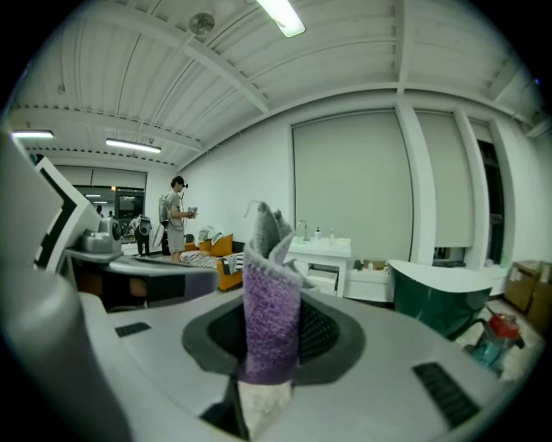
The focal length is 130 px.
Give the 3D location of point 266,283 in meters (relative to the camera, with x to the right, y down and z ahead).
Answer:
(-0.005, 0.033, 0.066)

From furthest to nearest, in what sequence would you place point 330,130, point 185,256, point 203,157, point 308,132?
point 203,157, point 185,256, point 308,132, point 330,130

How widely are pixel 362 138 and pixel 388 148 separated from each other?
1.156 ft

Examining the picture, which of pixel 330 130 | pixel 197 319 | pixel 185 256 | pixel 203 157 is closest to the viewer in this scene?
pixel 197 319

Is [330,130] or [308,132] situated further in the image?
[308,132]

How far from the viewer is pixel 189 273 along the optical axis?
92mm

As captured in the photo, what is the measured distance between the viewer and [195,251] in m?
2.334

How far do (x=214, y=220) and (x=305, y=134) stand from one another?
7.632 ft

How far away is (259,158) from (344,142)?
1.287 metres

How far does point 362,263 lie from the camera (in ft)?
4.606

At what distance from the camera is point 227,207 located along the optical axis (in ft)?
7.692

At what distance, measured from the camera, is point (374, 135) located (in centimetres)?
125.7

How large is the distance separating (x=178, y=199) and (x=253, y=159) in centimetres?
139.6

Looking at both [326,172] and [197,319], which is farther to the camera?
[326,172]

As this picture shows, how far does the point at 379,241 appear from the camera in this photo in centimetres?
132.0

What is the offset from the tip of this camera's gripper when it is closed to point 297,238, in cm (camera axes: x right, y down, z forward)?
(26.1, 15.0, 144.4)

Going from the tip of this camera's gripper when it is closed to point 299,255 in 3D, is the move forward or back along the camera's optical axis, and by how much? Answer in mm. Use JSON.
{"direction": "forward", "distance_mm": 1050}

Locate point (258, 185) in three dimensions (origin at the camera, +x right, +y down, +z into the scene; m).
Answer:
(-0.290, -0.571, 1.967)

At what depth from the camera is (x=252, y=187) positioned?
2.028 metres

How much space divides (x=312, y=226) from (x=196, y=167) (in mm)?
3364

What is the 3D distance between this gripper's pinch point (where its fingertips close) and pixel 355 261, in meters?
1.627

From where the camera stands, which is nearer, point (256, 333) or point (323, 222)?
point (256, 333)

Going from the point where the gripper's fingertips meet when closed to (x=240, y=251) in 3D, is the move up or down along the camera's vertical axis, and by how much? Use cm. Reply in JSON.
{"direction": "down", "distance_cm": 44.2}

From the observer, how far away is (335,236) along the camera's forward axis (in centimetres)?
159.0

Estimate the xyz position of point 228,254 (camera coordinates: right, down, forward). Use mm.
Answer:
(-785, 529, 2026)

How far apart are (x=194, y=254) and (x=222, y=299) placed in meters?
2.610

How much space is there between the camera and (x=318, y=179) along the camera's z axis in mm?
1670
